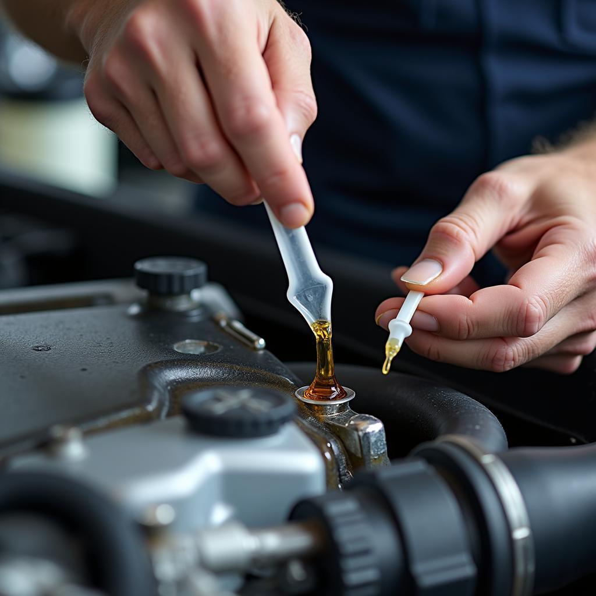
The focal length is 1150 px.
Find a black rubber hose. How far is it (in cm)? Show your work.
Pixel: (415, 408)
Opposite edges: (290, 366), (506, 439)
Size in the image = sqrt((506 - 290)^2 + (439 - 366)^2) = 228 px
True size ≈ 11.8 cm
Depth = focal length * true size / size in the image = 1150 * 11.8 / 228 = 59.5 cm
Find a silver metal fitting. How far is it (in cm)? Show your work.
Pixel: (322, 401)
Opposite edges: (295, 396), (353, 398)
Size in the image = sqrt((353 - 295)^2 + (398 - 396)^2) = 58 px
True size ≈ 2.9 cm
Depth = focal length * true size / size in the image = 1150 * 2.9 / 58 = 57.5 cm
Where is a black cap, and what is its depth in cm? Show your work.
Pixel: (238, 411)
Opposite edges: (183, 411), (294, 411)
Size in the image = 294 - 183 = 111 px
True size ≈ 4.7 cm
Depth = focal length * true size / size in the image = 1150 * 4.7 / 111 = 48.7 cm
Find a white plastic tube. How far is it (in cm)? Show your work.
Pixel: (302, 272)
Opposite edges: (266, 202), (322, 319)
Size in the image = sqrt((322 - 266)^2 + (319 - 202)^2) = 130 px
True size ≈ 6.7 cm
Depth = focal length * true size / size in the image = 1150 * 6.7 / 130 = 59.3 cm
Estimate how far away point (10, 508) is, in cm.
43.6
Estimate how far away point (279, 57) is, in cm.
57.5
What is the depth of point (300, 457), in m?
0.49
